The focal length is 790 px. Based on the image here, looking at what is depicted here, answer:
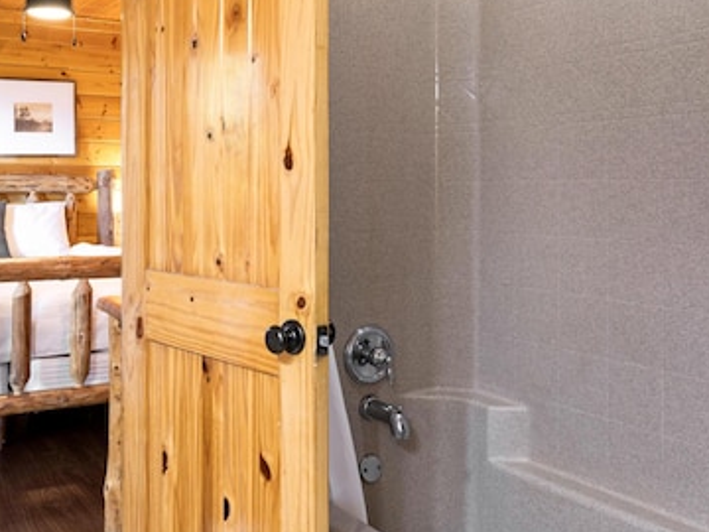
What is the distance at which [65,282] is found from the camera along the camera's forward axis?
3.68 m

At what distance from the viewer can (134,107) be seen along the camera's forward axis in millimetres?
1979

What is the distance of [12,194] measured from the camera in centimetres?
522

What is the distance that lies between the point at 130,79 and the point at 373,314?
1002 mm

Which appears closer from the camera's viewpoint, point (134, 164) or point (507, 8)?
point (134, 164)

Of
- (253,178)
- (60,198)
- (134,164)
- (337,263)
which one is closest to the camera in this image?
(253,178)

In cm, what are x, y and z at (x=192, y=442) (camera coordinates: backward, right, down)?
(-181, -38, 41)

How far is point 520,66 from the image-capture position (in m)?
2.50

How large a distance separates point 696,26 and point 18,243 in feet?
13.8

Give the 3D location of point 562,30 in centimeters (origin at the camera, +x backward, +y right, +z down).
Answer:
(-238, 60, -69)

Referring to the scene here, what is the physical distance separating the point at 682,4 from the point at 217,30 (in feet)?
3.86

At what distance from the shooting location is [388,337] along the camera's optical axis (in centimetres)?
242

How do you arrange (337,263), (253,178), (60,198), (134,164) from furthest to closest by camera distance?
(60,198)
(337,263)
(134,164)
(253,178)

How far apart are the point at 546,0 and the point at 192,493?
1715mm

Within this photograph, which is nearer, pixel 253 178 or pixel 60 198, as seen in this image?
pixel 253 178

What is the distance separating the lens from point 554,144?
7.93 feet

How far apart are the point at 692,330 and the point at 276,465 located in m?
1.13

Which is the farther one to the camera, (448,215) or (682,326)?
(448,215)

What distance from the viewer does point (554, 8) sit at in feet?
7.84

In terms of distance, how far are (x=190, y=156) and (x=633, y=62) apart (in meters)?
1.22

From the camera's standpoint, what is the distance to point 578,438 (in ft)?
7.76

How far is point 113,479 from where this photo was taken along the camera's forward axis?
2.72m

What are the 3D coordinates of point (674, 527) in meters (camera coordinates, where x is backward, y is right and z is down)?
(-2.06, 0.76, 0.63)
